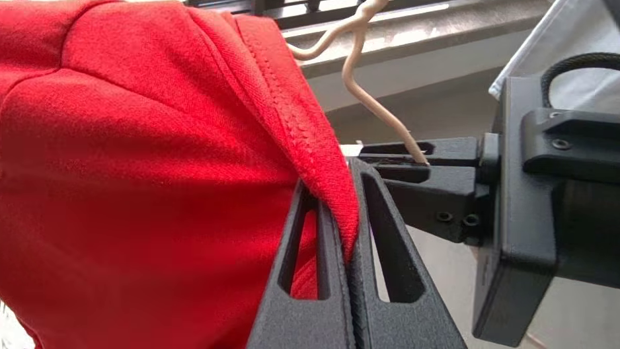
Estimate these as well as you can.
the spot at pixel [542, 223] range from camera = 0.128 m
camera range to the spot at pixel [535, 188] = 0.137 m
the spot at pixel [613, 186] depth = 0.134 m
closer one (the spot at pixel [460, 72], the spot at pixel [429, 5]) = the spot at pixel [429, 5]
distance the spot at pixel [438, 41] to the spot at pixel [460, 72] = 0.247 m
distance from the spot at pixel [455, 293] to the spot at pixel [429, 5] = 0.713 m
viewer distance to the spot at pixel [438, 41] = 1.071 m
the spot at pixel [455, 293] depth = 1.010 m
